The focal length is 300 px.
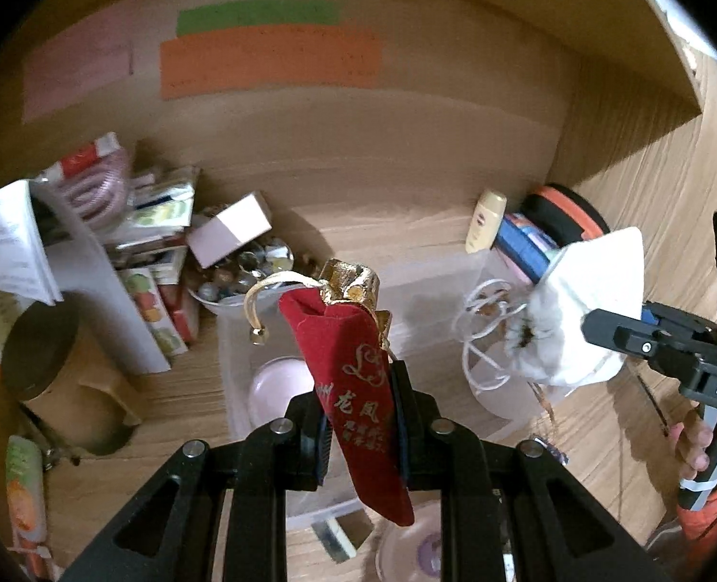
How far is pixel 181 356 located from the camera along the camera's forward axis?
244mm

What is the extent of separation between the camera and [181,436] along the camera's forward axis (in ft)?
0.62

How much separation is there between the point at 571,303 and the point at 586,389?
216mm

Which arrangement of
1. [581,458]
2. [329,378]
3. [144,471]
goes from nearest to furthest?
[329,378], [144,471], [581,458]

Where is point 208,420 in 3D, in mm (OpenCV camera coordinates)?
(-125, 106, 204)

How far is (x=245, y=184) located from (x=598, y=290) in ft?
1.01

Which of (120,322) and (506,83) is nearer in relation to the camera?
(120,322)

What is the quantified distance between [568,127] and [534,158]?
0.09 m

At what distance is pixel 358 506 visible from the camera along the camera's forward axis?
115 millimetres

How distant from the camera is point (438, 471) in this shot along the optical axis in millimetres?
65

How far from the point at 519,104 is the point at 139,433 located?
55.8 centimetres

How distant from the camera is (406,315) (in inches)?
11.70

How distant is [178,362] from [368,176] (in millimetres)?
279

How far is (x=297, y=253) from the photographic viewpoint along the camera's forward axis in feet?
1.14

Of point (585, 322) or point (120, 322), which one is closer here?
point (585, 322)

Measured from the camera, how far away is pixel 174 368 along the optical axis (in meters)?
0.23

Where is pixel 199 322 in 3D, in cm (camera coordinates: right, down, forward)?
(-16.6, 3.2, 27.5)

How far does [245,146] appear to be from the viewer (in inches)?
9.69

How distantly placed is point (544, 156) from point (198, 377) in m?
0.54

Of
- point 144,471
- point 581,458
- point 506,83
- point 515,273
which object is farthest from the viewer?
point 515,273

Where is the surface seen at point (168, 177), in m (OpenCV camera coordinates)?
(-0.165, -0.099, 0.204)

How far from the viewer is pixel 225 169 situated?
0.25 m

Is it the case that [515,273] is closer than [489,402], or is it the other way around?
[489,402]
